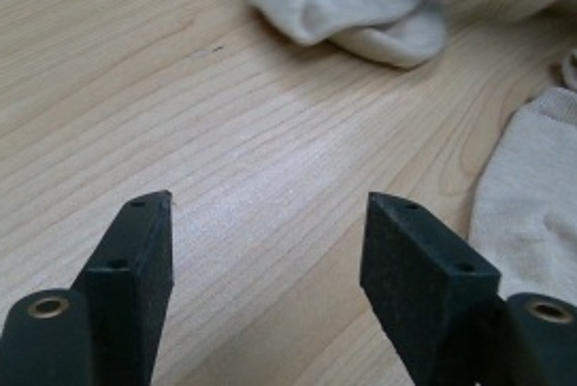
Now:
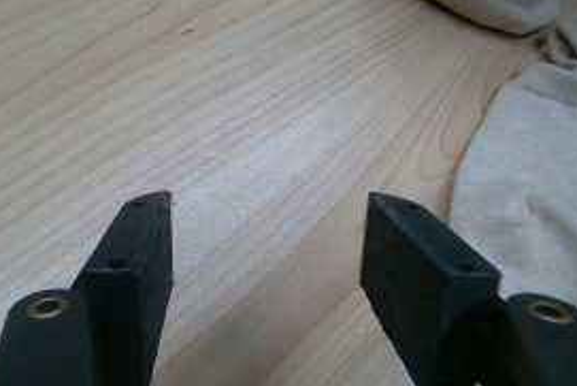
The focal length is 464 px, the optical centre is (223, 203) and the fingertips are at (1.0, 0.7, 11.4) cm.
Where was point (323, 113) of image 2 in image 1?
[348, 130]
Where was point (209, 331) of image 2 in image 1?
[242, 333]
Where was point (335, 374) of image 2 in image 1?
[361, 377]
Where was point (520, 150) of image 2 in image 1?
[537, 170]
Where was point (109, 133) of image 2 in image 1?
[145, 142]
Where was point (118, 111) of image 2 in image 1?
[153, 122]
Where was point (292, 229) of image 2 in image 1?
[319, 239]
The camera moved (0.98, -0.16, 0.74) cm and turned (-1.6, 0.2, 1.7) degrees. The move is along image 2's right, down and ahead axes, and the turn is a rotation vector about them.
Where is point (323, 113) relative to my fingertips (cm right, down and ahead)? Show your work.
In image 1: (348, 130)
Lens distortion: small
Corrected for the turn = (348, 130) rotated by (1.6, -0.2, -1.7) degrees = (344, 113)
Disparity in x = 344 - 323 = 21 px
Pixels from centre = 344 - 223 = 121 px
Depth = (focal length × move right - pixels from centre × move ahead) / disparity = (464 × 0.98 - 121 × 0.74) / 21 = (454.72 - 89.54) / 21 = 365.18 / 21 = 17.4 cm
Right of the camera = (x - centre x) × depth / focal length = (323 - 223) × 17.4 / 464 = 3.7 cm
Down from the camera = (y - centre y) × depth / focal length = (113 - 203) × 17.4 / 464 = -3.4 cm
Offset = (right, down, depth) - fingertips = (3.7, -3.4, 17.4) - (1.0, 0.7, 11.4) = (2.7, -4.1, 6.0) cm
Between the fingers? no
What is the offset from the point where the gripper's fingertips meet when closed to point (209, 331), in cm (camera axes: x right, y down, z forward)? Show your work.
In image 1: (242, 333)
Lens distortion: small
Corrected for the turn = (242, 333) rotated by (1.6, -0.2, -1.7) degrees = (244, 319)
Disparity in x = 244 - 209 = 35 px
Pixels from centre = 244 - 223 = 21 px
Depth = (focal length × move right - pixels from centre × move ahead) / disparity = (464 × 0.98 - 21 × 0.74) / 35 = (454.72 - 15.54) / 35 = 439.18 / 35 = 12.5 cm
Right of the camera = (x - centre x) × depth / focal length = (209 - 223) × 12.5 / 464 = -0.4 cm
Down from the camera = (y - centre y) × depth / focal length = (331 - 203) × 12.5 / 464 = 3.4 cm
Offset = (right, down, depth) - fingertips = (-0.4, 3.4, 12.5) - (1.0, 0.7, 11.4) = (-1.4, 2.7, 1.1) cm
Between the fingers? no
